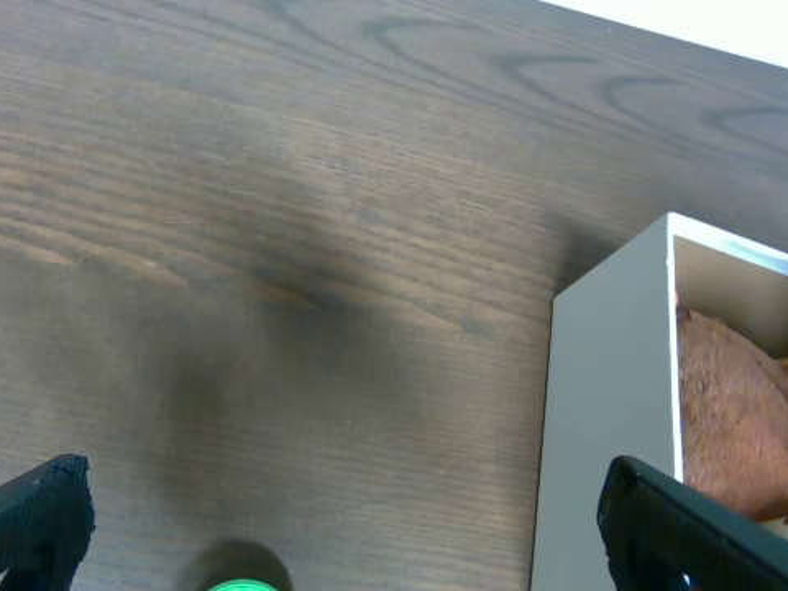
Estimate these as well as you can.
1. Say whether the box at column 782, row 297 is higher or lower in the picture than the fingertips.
The box at column 782, row 297 is higher in the picture.
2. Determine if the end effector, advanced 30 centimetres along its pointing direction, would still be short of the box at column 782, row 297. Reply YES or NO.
NO.
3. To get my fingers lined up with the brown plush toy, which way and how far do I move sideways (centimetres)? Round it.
It comes to 19 centimetres to the right.
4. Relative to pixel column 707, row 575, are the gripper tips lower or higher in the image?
The gripper tips are higher in the image.
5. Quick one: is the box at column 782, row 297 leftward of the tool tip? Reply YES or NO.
NO.
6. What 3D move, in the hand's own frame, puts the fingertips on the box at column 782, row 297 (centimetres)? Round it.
It's 24 centimetres to the right, 5 centimetres down and 18 centimetres forward in the gripper's frame.
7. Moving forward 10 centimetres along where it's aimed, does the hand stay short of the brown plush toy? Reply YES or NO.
YES.
